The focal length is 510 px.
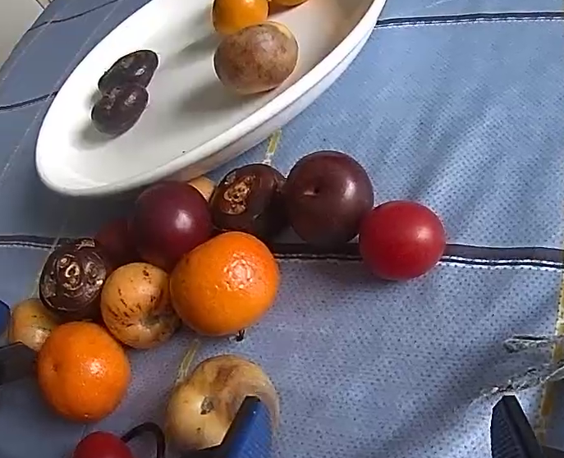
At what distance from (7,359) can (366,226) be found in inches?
7.41

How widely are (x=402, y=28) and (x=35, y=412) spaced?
12.44 inches

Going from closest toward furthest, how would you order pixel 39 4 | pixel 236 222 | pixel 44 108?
pixel 236 222, pixel 44 108, pixel 39 4

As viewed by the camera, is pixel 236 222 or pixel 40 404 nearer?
pixel 236 222

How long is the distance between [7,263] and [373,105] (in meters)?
0.29

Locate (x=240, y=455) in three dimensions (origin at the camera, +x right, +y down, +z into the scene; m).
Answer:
(-0.010, 0.046, 0.096)

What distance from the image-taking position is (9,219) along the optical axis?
1.261 feet

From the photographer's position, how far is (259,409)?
11.2 centimetres

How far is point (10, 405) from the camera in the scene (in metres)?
0.27

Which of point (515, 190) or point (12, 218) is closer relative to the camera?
point (515, 190)

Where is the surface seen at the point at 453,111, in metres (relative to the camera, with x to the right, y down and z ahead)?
(0.083, -0.060, 0.236)

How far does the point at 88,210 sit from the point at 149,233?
0.428 feet

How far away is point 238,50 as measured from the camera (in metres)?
0.25

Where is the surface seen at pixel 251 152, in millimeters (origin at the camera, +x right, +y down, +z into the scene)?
(-18, -43, 283)

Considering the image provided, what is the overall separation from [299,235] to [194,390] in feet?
0.25

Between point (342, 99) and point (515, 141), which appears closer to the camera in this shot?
point (515, 141)

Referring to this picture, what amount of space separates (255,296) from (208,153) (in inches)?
2.72

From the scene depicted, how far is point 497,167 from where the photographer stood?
0.21 m

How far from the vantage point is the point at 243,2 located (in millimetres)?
311

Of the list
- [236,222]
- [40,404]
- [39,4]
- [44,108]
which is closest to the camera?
[236,222]

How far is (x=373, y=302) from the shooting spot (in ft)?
0.66

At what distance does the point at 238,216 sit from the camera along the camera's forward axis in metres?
0.23

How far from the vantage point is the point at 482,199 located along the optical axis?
0.668ft
